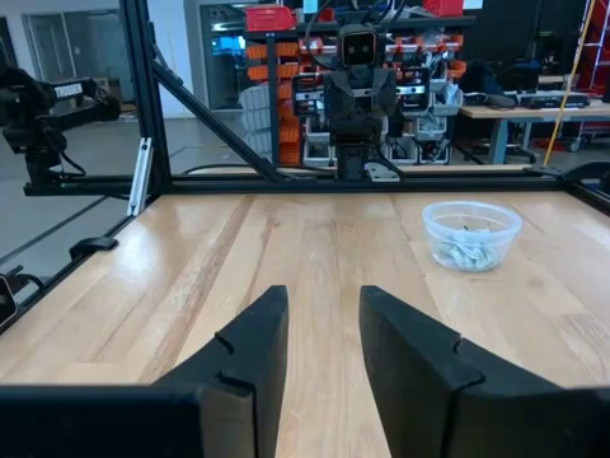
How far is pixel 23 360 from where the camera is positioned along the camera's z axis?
345mm

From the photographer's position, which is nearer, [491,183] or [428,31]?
[491,183]

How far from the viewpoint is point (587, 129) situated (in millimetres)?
3888

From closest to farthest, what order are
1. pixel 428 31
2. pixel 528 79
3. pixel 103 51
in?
pixel 428 31 < pixel 528 79 < pixel 103 51

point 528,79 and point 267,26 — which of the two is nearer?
point 267,26

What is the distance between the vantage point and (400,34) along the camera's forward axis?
2.220m

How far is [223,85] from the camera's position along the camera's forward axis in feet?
16.457

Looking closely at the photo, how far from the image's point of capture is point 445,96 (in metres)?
2.198

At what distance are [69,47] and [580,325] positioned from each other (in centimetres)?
589.7

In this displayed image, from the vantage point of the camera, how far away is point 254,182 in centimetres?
76.1

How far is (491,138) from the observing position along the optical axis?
8.293 ft

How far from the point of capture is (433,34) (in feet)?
7.151

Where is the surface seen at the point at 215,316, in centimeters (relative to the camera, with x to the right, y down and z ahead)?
(-9.0, 8.7, 40.3)

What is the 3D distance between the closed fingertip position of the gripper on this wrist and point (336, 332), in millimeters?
281

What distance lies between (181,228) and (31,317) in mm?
249

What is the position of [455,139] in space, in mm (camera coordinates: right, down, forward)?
(1026, -614, 2868)

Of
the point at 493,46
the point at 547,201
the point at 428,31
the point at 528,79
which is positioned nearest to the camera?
the point at 547,201

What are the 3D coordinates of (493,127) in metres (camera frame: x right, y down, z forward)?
(1.117, -0.600, 2.496)

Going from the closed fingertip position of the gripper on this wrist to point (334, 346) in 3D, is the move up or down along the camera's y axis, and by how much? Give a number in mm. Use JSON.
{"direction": "down", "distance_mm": 84}

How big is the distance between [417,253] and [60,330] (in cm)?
40.9

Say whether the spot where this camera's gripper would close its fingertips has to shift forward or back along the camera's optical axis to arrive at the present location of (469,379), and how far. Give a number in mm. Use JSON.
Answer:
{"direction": "back", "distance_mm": 49}

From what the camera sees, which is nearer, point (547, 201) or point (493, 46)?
point (547, 201)

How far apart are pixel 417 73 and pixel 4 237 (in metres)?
2.872

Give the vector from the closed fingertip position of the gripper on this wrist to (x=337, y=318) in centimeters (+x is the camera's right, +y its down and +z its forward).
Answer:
(2.6, 6.7, 28.8)

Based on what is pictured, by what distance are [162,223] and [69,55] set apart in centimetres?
543.0

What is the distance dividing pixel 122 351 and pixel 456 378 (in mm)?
358

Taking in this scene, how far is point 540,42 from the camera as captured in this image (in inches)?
140.28
